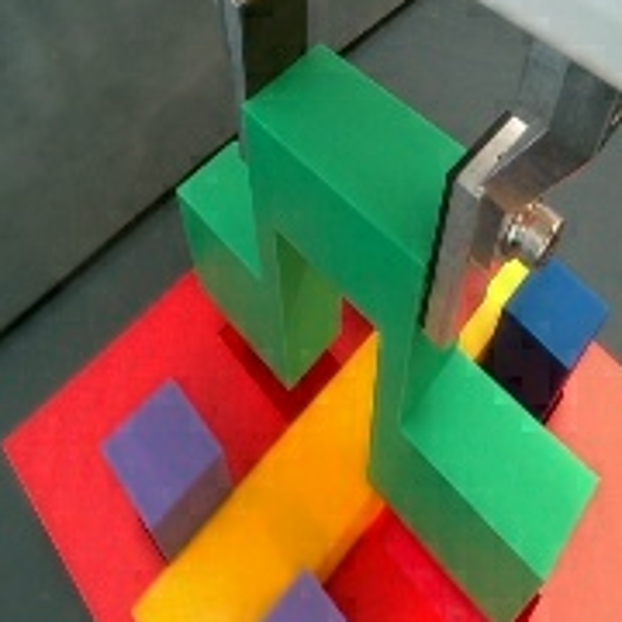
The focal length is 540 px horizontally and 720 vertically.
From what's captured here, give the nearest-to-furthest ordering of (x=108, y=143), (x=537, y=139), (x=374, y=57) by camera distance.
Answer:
(x=537, y=139) → (x=108, y=143) → (x=374, y=57)

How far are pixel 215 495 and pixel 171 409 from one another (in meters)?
0.029

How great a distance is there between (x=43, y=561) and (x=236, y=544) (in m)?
0.137

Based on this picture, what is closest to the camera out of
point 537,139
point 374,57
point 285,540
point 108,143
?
point 537,139

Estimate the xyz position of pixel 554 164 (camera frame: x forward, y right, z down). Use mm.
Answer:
(98, 44, -20)

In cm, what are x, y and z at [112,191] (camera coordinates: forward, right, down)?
(35.6, -13.0, -5.8)

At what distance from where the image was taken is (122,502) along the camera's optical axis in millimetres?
230

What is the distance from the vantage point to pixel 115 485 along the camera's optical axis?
233 millimetres

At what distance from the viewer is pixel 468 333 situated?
0.234m

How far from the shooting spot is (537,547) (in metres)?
0.151

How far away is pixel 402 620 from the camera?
0.687 ft

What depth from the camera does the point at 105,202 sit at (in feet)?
1.160

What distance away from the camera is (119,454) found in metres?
0.181

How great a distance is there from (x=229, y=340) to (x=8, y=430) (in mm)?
137

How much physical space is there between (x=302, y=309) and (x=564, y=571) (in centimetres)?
13.5

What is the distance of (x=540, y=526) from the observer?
15.4 centimetres

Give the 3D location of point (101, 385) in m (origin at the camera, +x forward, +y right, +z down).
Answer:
(0.254, -0.098, 0.026)

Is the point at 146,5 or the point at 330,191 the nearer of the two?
the point at 330,191

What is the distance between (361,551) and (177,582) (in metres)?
0.075

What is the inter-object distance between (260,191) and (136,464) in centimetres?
7.9

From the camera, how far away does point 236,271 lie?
0.705 feet

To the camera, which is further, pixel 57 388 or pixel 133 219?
pixel 133 219

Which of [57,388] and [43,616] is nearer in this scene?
[43,616]
